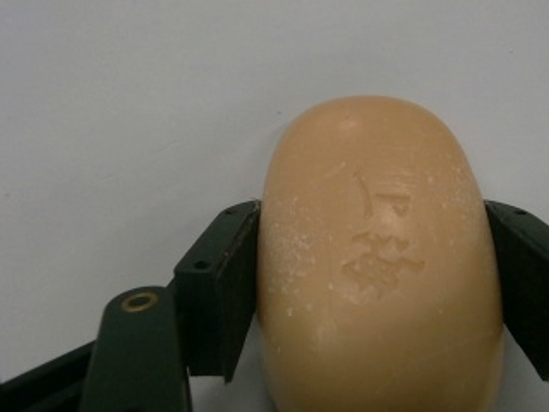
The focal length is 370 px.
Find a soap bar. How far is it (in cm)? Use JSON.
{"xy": [380, 316], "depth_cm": 6.8}
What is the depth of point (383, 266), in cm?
7.1
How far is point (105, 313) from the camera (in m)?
0.06
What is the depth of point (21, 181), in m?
0.12
